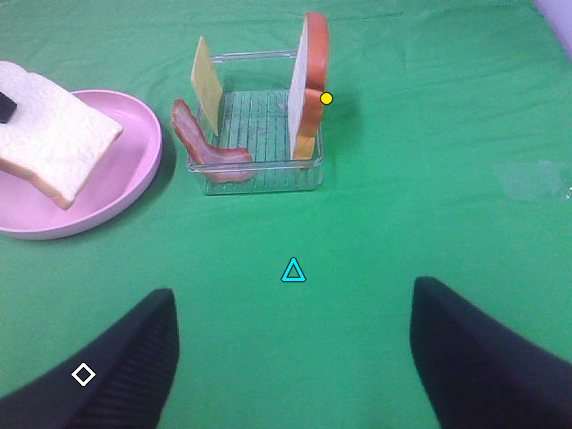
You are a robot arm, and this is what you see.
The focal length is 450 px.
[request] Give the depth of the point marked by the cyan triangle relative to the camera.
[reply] Its depth is about 397mm.
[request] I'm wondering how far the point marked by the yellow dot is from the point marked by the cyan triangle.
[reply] 243mm
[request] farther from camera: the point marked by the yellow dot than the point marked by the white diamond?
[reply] Yes.
